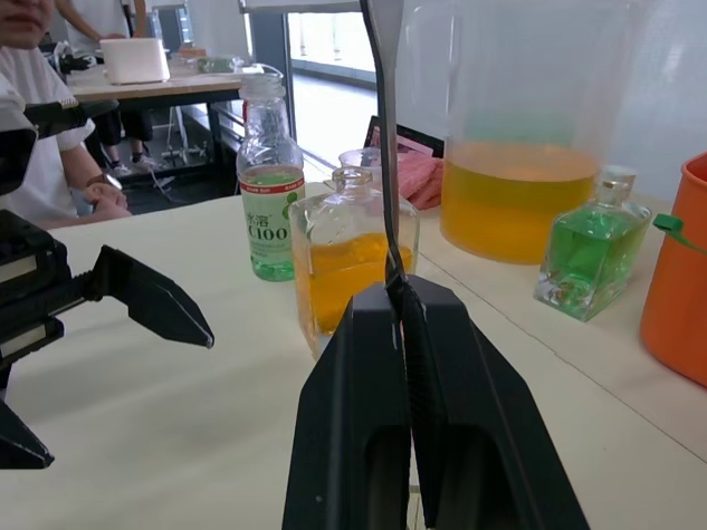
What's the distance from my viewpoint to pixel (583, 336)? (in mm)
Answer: 378 millimetres
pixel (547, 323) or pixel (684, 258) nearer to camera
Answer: Pixel (684, 258)
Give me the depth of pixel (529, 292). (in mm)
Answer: 442 millimetres
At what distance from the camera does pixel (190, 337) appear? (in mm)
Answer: 208 millimetres
